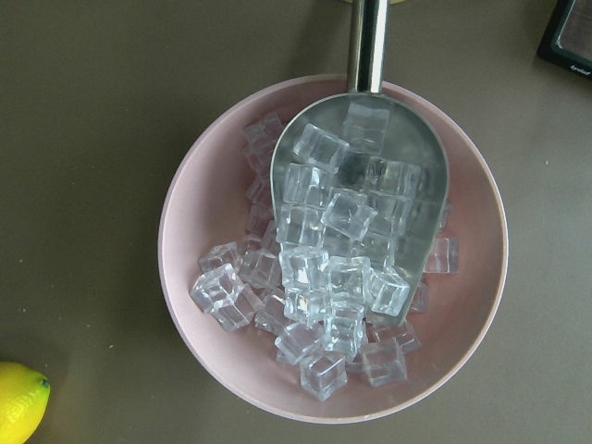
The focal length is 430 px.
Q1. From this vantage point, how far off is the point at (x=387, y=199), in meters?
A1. 0.252 m.

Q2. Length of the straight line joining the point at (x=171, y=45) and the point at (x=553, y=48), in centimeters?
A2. 29.6 cm.

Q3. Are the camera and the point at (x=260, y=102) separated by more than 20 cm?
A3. Yep.

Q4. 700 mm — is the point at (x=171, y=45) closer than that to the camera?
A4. Yep.

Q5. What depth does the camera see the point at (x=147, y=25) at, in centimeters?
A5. 33.4 cm.

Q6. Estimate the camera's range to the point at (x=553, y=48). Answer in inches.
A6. 12.9 in.

